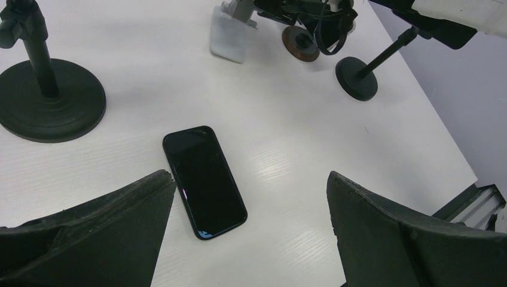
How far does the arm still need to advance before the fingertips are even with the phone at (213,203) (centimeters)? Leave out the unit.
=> 7.7
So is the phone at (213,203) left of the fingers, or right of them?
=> left
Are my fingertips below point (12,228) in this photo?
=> No
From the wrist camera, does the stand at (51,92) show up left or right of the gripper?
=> left
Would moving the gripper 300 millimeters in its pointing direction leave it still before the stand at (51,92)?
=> No
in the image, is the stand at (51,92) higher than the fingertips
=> Yes
